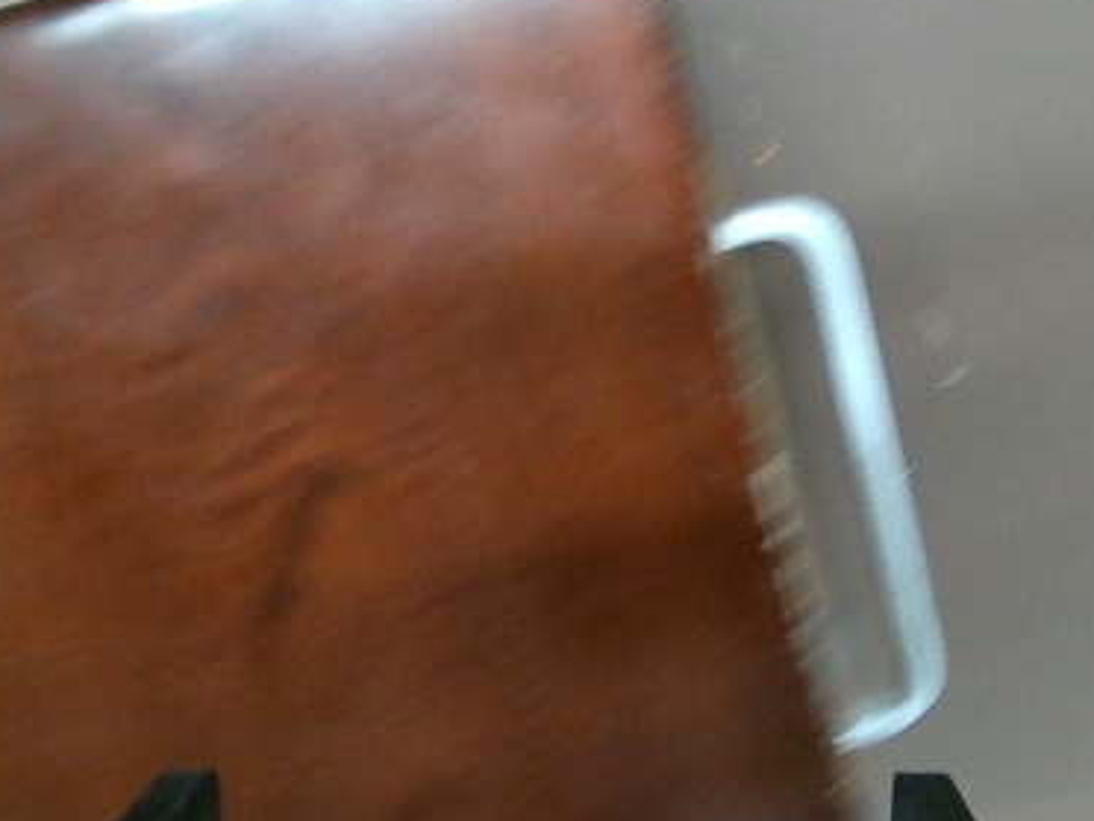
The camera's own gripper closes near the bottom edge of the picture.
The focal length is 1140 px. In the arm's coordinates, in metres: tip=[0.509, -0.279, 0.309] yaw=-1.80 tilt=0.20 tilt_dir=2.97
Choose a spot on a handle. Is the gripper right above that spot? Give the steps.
Handle: pixel (898, 545)
Spot straight below the gripper: (578, 506)
Error right in the picture ~ 0.129 m
Error up in the picture ~ -0.113 m
Picture right, in the arm's axes = (cos(yaw), sin(yaw)) = (cos(-1.80), sin(-1.80)) = (-0.227, -0.974)
Picture up, in the arm's axes = (-sin(yaw), cos(yaw)) = (0.974, -0.227)
Move = error right * picture right + error up * picture up = 0.129 * (-0.227, -0.974) + (-0.113) * (0.974, -0.227) = (-0.139, -0.100) m
New position = tip + move = (0.509, -0.279) + (-0.139, -0.100) = (0.370, -0.379) m
Distance to move = sqrt((-0.139)**2 + (-0.100)**2) = 0.171 m
Lined up (within 0.02 m)? 0.171 >= 0.02, so no
